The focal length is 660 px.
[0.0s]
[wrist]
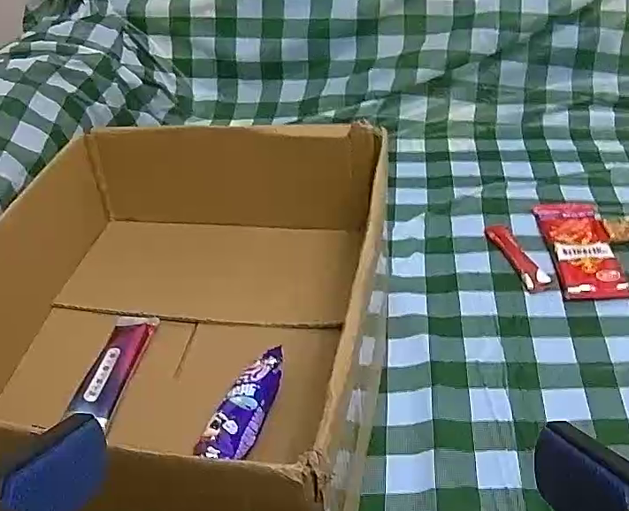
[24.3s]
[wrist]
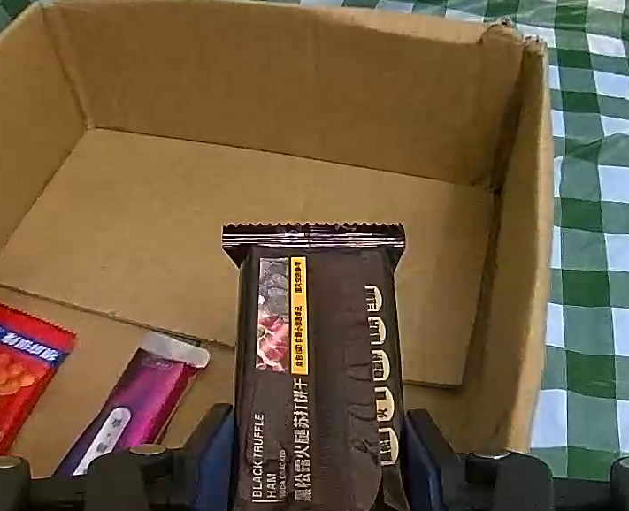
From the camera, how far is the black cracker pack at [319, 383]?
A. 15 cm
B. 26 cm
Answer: A. 15 cm
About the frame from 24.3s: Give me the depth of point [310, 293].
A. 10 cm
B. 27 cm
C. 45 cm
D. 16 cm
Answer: D. 16 cm
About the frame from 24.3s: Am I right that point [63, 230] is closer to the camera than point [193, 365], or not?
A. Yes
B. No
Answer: B. No
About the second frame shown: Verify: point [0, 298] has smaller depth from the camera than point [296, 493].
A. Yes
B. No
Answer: B. No
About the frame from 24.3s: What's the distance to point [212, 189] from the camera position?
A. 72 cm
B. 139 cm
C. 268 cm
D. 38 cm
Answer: D. 38 cm
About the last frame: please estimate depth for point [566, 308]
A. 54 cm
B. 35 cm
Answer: B. 35 cm
